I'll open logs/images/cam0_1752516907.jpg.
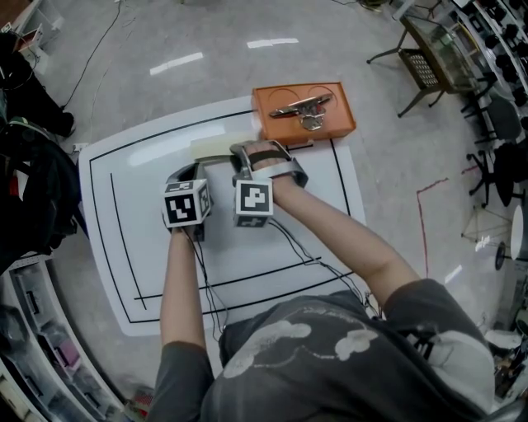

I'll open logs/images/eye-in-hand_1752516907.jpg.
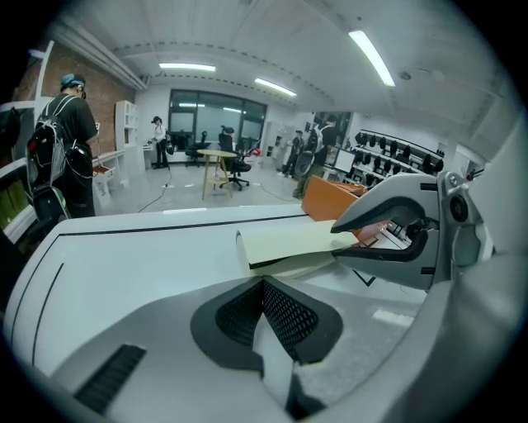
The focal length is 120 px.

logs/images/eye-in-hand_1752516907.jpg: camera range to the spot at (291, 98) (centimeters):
342
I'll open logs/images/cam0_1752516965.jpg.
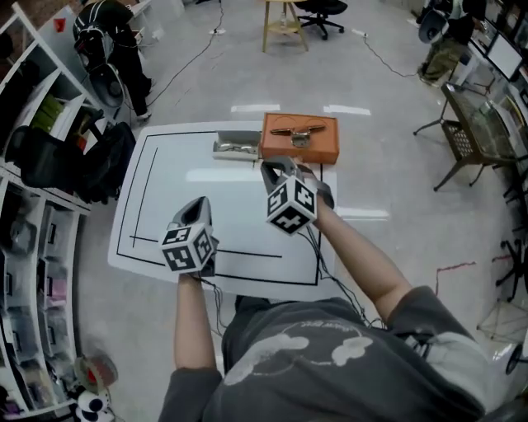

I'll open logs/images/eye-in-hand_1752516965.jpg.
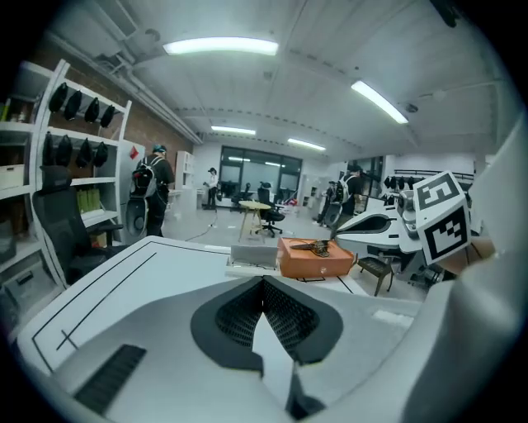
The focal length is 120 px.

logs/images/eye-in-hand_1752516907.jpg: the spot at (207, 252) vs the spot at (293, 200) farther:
spot at (293, 200)
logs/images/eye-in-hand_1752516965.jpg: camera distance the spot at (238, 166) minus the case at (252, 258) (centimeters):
424
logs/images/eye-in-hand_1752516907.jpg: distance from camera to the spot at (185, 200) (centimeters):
177
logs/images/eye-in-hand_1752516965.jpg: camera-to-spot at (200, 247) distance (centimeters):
44
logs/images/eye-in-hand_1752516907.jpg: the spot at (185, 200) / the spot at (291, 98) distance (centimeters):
475
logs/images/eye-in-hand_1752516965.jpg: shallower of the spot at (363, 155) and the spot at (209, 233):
spot at (209, 233)
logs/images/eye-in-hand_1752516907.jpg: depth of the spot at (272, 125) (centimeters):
395
